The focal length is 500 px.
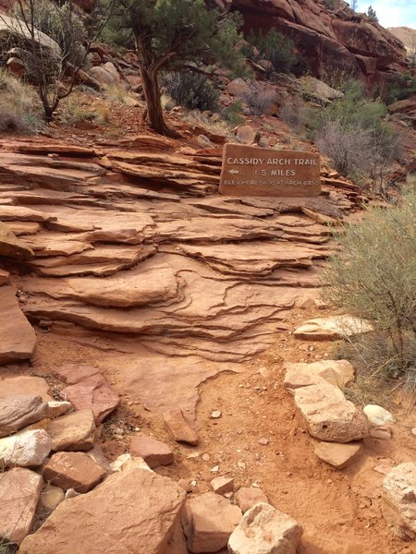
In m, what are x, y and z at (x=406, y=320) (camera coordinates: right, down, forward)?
(1.51, 0.34, 3.81)

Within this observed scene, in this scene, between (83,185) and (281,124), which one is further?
(281,124)

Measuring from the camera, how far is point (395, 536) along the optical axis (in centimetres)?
254

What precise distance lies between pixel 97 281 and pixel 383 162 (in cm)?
1252

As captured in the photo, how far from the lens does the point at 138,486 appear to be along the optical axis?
231 centimetres

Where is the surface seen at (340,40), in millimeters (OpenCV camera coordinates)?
(7804, -13949, 29359)

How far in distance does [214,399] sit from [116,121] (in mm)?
8803

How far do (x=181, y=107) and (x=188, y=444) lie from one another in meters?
12.9

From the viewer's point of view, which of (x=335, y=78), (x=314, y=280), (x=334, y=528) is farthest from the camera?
(x=335, y=78)

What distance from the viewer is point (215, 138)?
11617mm

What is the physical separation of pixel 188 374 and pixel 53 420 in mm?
1320

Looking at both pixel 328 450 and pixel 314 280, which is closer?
pixel 328 450

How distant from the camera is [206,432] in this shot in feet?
10.9

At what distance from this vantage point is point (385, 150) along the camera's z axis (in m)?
18.2

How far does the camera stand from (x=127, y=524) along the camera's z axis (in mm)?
2094

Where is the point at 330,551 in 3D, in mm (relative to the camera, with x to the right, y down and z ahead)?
(599, 1345, 2441)

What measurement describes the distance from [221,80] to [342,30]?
13547 mm

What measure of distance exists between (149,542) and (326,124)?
15.8 m

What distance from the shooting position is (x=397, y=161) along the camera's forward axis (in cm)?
1902

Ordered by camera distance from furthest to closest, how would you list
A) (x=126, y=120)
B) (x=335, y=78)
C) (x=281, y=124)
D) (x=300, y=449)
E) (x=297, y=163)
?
(x=335, y=78), (x=281, y=124), (x=126, y=120), (x=297, y=163), (x=300, y=449)

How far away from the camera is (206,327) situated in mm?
4496

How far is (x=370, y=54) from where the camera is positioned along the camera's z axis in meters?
30.0

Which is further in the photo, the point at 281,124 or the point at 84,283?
the point at 281,124
